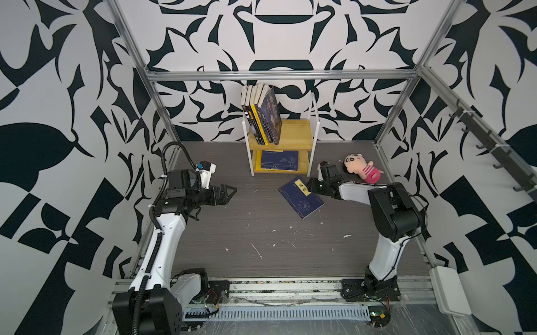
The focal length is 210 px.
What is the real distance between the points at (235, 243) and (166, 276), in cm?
46.0
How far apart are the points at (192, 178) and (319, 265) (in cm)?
57.7
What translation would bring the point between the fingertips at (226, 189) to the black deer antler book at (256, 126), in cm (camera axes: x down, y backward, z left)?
-24.7, -6.6, -10.6
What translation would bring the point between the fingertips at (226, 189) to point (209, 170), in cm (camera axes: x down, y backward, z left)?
-7.4, 7.6, 4.5
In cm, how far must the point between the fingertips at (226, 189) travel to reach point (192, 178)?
16.6
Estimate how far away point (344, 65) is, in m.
0.944
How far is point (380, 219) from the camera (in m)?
0.540
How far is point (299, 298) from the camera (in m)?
0.745
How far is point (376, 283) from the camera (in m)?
0.654
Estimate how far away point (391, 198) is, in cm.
58.5
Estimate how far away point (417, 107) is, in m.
0.985
